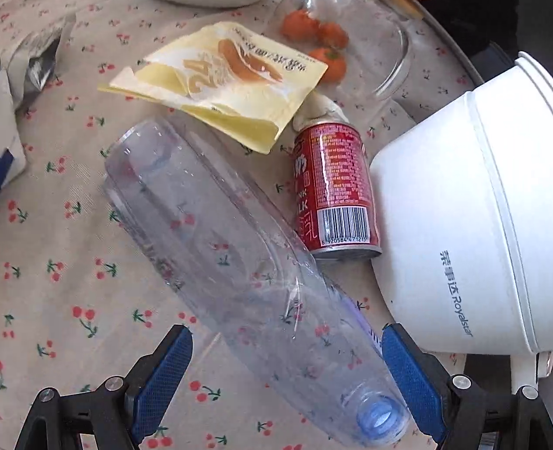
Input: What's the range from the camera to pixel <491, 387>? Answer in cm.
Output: roughly 28cm
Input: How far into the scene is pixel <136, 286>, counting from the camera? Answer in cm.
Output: roughly 12cm
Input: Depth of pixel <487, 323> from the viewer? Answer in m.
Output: roughly 0.11m
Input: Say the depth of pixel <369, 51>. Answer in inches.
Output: roughly 7in
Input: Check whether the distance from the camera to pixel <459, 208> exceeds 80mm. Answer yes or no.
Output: yes
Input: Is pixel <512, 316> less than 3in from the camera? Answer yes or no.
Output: no
